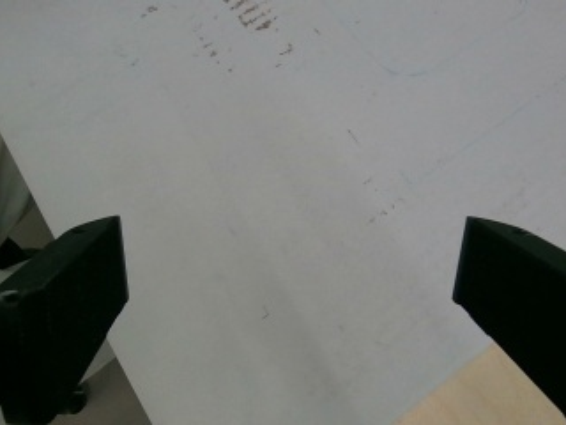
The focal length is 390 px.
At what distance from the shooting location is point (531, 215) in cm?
31.1

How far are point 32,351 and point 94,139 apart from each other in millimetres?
272

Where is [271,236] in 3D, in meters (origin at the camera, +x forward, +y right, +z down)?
(0.286, -0.009, 0.018)

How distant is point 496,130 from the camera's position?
331 millimetres

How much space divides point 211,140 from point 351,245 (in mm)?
136

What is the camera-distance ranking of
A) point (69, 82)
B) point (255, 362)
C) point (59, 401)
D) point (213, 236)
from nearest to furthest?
point (59, 401), point (255, 362), point (213, 236), point (69, 82)

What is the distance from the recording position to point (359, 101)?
0.327m

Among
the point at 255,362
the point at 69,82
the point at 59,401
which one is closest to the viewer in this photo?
the point at 59,401

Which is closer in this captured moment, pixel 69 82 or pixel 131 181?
pixel 131 181

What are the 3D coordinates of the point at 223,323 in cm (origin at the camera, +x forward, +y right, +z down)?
(26.4, -4.1, 7.7)

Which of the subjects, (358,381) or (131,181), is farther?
(131,181)

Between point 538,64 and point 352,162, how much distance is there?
19.8cm

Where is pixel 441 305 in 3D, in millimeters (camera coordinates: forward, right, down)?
(283, 113, 66)

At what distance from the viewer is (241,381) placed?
0.255 m

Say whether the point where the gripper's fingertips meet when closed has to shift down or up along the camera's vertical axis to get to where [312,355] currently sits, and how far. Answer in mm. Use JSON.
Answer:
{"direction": "down", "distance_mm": 91}

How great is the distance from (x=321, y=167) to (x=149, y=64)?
17.0 centimetres

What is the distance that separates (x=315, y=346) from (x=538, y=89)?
29.1 cm

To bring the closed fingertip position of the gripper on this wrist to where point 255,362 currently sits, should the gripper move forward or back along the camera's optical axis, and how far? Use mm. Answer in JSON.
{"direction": "forward", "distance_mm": 147}

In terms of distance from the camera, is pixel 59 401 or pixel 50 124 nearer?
pixel 59 401

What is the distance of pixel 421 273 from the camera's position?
28.9 cm

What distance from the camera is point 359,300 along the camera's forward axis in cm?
27.9

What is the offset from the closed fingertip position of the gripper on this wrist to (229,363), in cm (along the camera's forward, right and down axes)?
(14.4, -3.7, 9.6)

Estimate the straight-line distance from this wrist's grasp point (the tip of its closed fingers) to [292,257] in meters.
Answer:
0.172

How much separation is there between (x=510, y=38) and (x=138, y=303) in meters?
0.391

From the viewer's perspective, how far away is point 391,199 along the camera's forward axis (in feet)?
0.997

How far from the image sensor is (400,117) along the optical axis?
0.326 m

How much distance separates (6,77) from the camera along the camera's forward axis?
1.000ft
